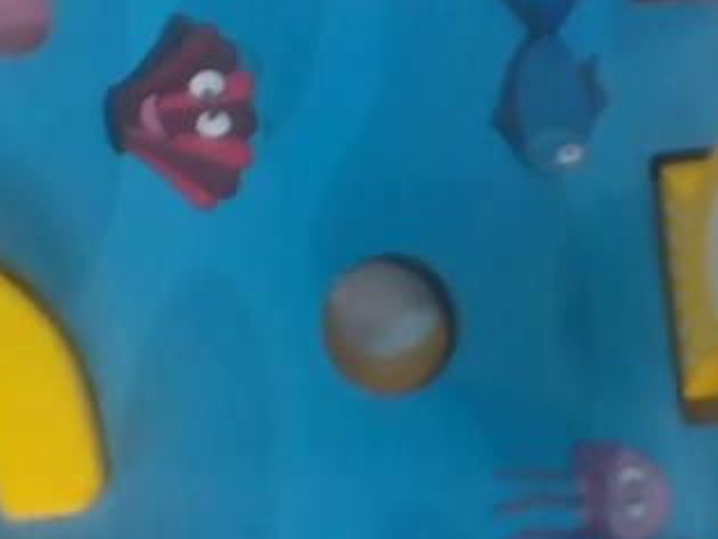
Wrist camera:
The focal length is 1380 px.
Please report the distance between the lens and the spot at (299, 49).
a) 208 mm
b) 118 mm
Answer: b
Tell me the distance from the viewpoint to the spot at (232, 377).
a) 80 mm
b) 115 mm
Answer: b
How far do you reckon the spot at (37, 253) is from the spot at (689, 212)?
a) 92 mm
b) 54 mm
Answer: b
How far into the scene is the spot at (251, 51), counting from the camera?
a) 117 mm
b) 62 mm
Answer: a
